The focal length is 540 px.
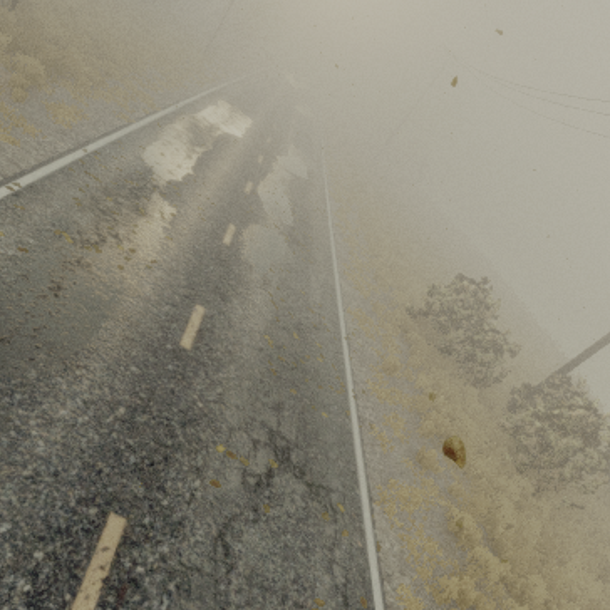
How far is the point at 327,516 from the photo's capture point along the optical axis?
24.8 ft

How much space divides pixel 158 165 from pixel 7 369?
9594 mm

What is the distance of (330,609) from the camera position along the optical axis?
628 centimetres

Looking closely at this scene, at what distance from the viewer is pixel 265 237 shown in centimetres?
1549

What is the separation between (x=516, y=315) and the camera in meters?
34.9

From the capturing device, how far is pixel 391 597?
23.9 feet

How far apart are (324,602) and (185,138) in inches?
620

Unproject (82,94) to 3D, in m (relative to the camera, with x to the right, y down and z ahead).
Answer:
(-6.13, -5.83, 16.00)

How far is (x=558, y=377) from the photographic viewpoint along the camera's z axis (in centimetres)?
1589

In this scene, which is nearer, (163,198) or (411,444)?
(411,444)

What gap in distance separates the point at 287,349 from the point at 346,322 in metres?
4.11

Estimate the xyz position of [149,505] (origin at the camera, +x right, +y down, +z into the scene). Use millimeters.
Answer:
(-1678, 2206, 5908)

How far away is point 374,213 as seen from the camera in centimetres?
2918

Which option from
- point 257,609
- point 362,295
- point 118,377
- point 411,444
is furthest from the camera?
point 362,295

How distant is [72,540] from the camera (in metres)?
5.10

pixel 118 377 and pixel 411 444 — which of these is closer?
pixel 118 377

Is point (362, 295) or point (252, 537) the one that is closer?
point (252, 537)

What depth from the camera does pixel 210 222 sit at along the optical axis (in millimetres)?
13744

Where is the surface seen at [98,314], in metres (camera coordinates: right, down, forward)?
(-2.98, 0.16, 8.11)

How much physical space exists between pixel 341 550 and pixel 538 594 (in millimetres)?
4567

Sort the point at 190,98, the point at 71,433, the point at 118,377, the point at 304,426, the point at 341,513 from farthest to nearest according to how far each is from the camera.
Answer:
the point at 190,98
the point at 304,426
the point at 341,513
the point at 118,377
the point at 71,433

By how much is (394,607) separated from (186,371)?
454cm
